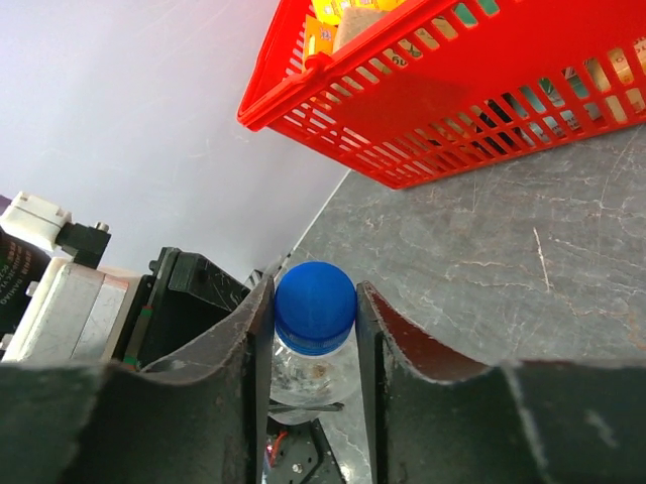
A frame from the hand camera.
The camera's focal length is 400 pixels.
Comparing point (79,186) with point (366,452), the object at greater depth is point (79,186).
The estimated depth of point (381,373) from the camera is 89 millimeters.
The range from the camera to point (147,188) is 650 millimeters.
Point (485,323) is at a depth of 381 millimeters.
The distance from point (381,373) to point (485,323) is 329 millimeters.
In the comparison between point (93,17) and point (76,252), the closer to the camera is point (76,252).
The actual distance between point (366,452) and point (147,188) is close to 514 millimeters.
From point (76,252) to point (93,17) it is 519 millimeters.
